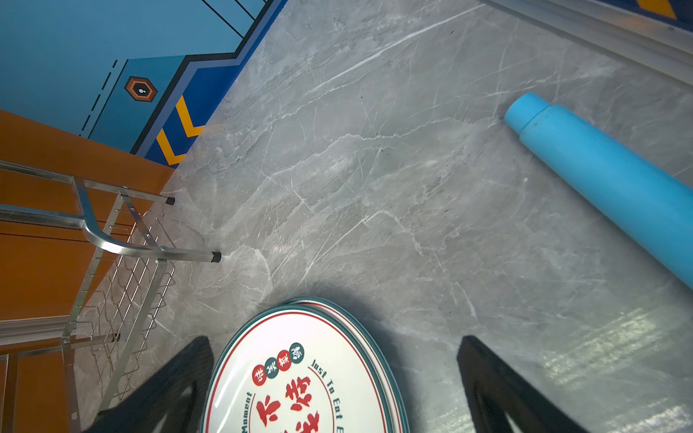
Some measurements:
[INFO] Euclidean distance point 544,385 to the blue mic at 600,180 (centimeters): 13.0
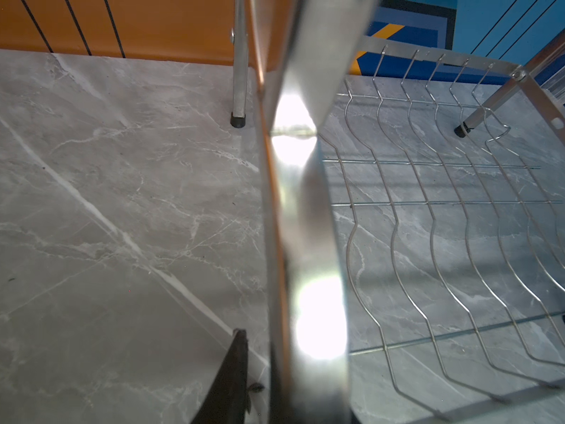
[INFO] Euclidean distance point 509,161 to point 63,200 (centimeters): 51.2
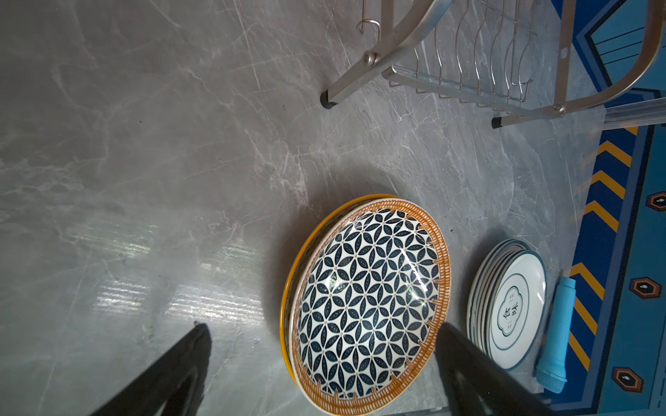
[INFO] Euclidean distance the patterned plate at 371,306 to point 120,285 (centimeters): 23.3
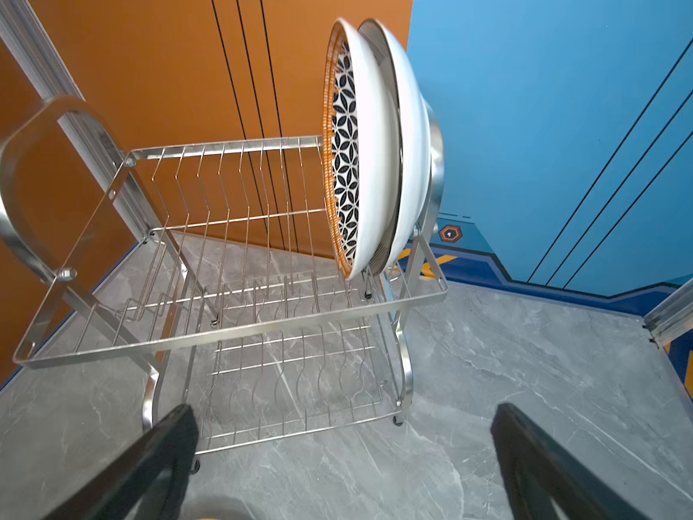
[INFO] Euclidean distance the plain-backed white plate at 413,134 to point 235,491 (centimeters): 48.3
